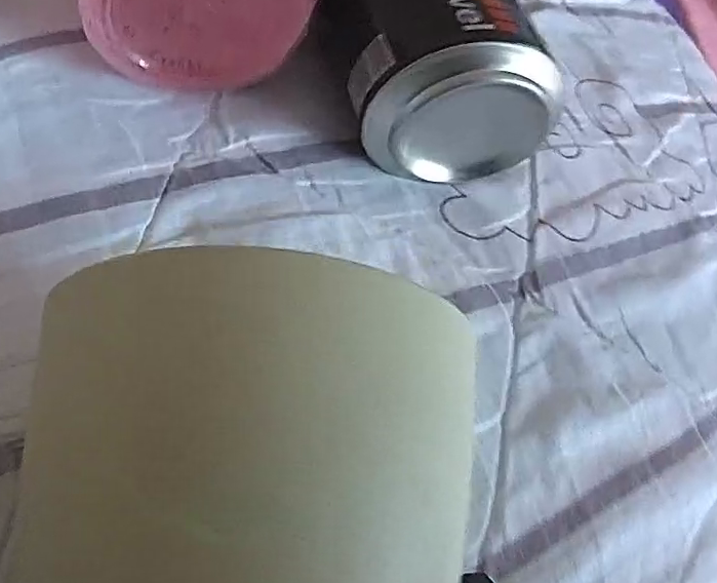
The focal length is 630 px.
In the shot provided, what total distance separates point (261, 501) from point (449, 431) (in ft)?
0.107

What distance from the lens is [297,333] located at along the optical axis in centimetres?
7.9

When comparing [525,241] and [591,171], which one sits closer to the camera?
[525,241]

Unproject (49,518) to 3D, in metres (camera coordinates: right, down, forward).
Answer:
(-0.041, 0.031, 0.075)

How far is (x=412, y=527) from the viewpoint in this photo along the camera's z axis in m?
0.083

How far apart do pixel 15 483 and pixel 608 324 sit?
178mm

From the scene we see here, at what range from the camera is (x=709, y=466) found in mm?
188

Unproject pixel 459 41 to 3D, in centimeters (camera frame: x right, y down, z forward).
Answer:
(2.9, -6.3, 15.2)

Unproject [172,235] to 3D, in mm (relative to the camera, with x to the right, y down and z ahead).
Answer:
(-47, -15, 158)

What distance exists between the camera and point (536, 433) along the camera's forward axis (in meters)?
0.167

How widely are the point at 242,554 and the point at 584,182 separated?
0.656 feet

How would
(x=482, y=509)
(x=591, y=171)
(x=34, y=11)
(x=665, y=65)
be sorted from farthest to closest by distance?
(x=665, y=65) > (x=591, y=171) > (x=34, y=11) > (x=482, y=509)

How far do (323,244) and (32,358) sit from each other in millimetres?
82

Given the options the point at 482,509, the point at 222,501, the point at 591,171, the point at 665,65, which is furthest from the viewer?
the point at 665,65

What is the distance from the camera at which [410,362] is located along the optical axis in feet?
0.288

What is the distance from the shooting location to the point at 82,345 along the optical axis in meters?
0.080

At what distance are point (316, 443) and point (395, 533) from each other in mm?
17

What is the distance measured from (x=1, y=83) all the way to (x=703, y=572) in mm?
265

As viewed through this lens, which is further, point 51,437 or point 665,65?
point 665,65

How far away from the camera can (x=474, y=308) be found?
18.0 cm

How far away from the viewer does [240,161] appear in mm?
177

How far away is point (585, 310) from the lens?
0.642ft

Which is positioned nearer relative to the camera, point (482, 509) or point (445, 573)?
point (445, 573)
